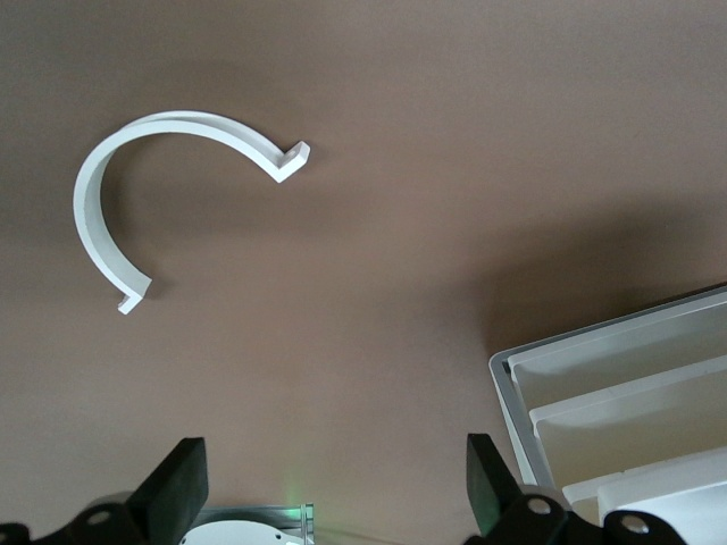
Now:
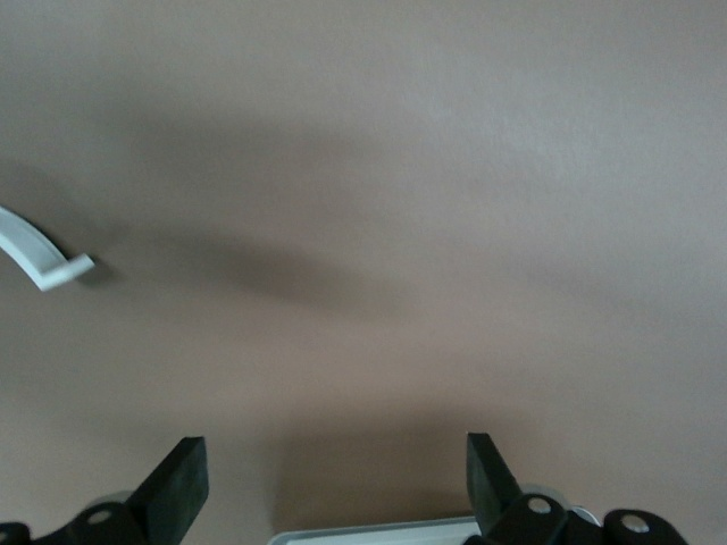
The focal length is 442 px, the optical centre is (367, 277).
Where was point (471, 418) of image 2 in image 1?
[673, 211]
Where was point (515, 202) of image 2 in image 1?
out of view
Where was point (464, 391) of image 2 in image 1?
[667, 186]
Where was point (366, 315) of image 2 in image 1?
[571, 132]
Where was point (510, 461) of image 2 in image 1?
[709, 244]
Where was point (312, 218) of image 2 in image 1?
[515, 41]
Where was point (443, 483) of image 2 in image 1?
[642, 278]
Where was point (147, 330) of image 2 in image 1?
[364, 202]
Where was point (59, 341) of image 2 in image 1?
[289, 232]
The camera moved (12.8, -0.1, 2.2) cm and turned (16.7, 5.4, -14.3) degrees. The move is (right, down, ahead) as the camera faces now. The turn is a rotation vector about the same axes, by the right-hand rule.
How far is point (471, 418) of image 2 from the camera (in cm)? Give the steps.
Same point in image 1: (673, 211)
Lens distortion: small
Without the rotation = (673, 211) rotated by (-16.7, -5.4, 14.3) degrees = (612, 410)
Disparity in x = 612 - 471 = 141 px
Pixels from centre = 612 - 367 = 245 px
Depth = (focal length · move right - pixels from centre · move ahead) / disparity = (442 · 12.8 - 245 · 2.2) / 141 = (5657.6 - 539) / 141 = 5118.6 / 141 = 36.3 cm
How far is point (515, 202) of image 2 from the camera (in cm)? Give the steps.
Same point in image 1: out of view, so can't triangulate
Depth ≈ 29.8 cm
